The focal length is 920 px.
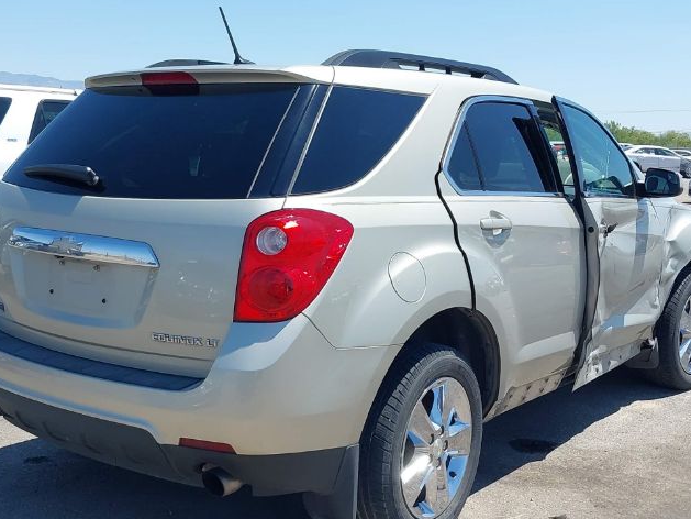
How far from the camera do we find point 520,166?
14.3ft

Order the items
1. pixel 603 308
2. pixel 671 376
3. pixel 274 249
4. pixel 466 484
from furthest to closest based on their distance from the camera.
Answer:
pixel 671 376, pixel 603 308, pixel 466 484, pixel 274 249

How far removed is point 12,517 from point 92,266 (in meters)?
1.26

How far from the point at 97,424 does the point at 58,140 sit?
1.29 metres

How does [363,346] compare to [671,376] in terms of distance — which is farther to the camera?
[671,376]

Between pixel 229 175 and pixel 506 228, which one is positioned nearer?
pixel 229 175

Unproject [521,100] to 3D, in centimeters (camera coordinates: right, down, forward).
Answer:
(85, -77, 450)

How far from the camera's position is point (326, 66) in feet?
11.6

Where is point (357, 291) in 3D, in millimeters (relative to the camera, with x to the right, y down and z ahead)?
(41, 111, 3138)

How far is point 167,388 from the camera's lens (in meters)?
3.04

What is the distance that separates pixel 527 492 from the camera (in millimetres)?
4294

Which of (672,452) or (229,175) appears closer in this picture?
(229,175)

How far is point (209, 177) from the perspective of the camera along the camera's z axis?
127 inches

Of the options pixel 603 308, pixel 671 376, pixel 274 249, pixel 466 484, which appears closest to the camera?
pixel 274 249

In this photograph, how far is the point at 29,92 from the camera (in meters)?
9.41

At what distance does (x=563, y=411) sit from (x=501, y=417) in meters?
0.43

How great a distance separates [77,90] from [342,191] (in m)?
7.66

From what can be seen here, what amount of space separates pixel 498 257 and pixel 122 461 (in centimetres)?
174

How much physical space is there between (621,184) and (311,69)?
2508mm

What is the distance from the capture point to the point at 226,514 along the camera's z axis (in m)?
3.90

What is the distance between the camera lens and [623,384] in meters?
6.28

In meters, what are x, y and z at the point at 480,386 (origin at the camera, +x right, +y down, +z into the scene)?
(0.59, 0.56, 4.06)

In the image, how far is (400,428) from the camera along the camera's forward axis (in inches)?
131
